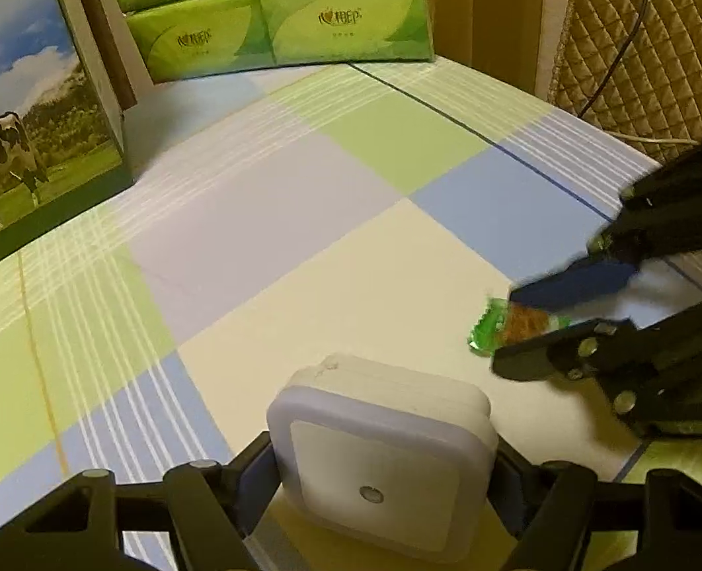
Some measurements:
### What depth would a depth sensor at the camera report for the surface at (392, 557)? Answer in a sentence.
The range from the camera to the surface at (392, 557) is 6.0 inches.

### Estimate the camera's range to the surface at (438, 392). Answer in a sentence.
The surface at (438, 392) has a depth from the camera of 4.7 inches.

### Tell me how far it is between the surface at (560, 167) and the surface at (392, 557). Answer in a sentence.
The segment joining the surface at (560, 167) and the surface at (392, 557) has a length of 9.2 inches.

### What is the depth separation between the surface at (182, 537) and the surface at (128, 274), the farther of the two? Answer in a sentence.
The surface at (128, 274) is farther from the camera than the surface at (182, 537) by 7.4 inches.

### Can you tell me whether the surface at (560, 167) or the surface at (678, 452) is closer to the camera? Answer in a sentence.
Between the surface at (560, 167) and the surface at (678, 452), the one closer to the camera is the surface at (678, 452).

